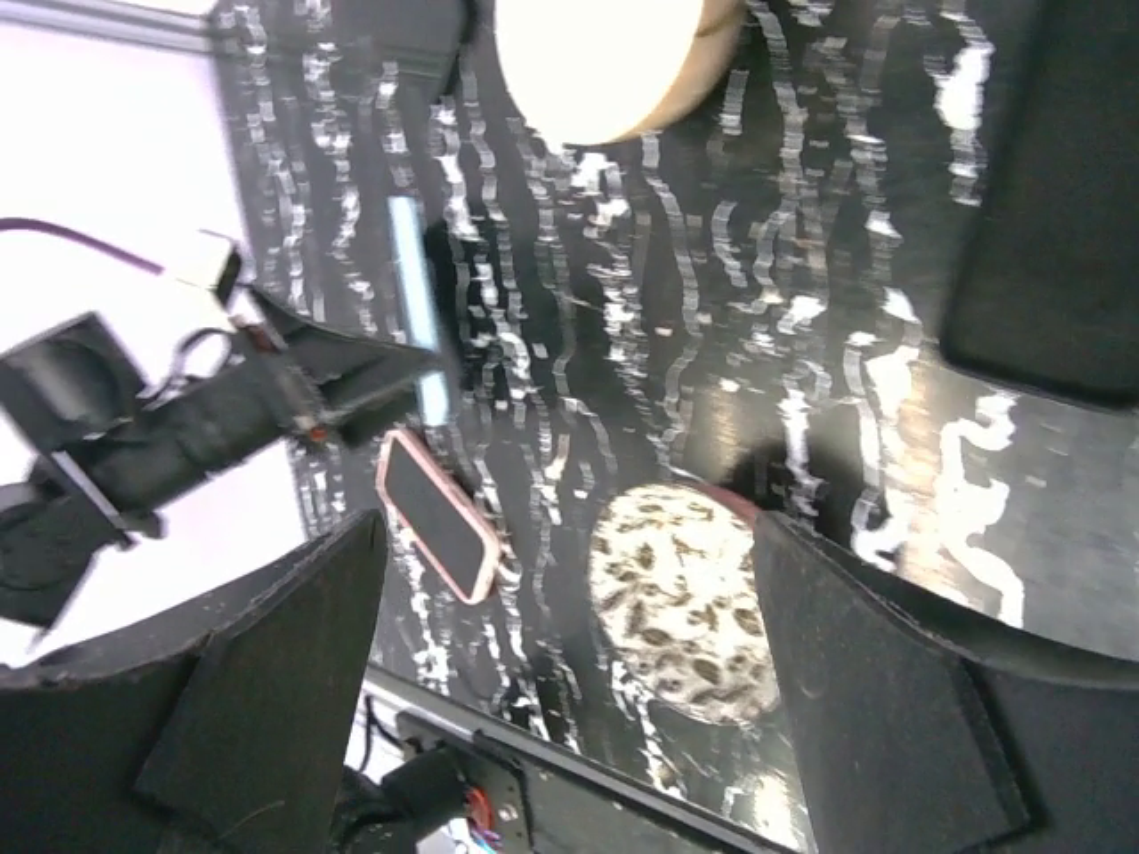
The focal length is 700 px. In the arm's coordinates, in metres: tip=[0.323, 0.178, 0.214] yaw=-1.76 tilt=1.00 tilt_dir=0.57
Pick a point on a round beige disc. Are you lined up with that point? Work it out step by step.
Round beige disc: at (598, 72)
Spot straight below the gripper: (934, 408)
Offset right in the picture ≈ -0.120 m
Offset up in the picture ≈ 0.138 m
Picture right, in the arm's axes = (cos(yaw), sin(yaw)) = (cos(-1.76), sin(-1.76)) = (-0.188, -0.982)
Picture up, in the arm's axes = (-sin(yaw), cos(yaw)) = (0.982, -0.188)
Move = offset right · picture right + offset up · picture up = -0.120 · (-0.188, -0.982) + 0.138 · (0.982, -0.188) = (0.158, 0.092) m
New position = tip + move = (0.323, 0.178) + (0.158, 0.092) = (0.481, 0.270) m
Length of the move = √(0.158² + 0.092²) = 0.183 m
Lined up (within 0.02 m)? 0.183 ≥ 0.02, so no
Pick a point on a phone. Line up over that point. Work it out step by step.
Phone: at (456, 543)
Spot straight below the gripper: (934, 408)
Offset right in the picture ≈ -0.337 m
Offset up in the picture ≈ -0.148 m
Picture right, in the arm's axes = (cos(yaw), sin(yaw)) = (cos(-1.76), sin(-1.76)) = (-0.188, -0.982)
Picture up, in the arm's axes = (-sin(yaw), cos(yaw)) = (0.982, -0.188)
Move = offset right · picture right + offset up · picture up = -0.337 · (-0.188, -0.982) + (-0.148) · (0.982, -0.188) = (-0.082, 0.359) m
New position = tip + move = (0.323, 0.178) + (-0.082, 0.359) = (0.241, 0.537) m
Length of the move = √((-0.082)² + 0.359²) = 0.368 m
Lined up already (within 0.02 m)? 0.368 ≥ 0.02, so no
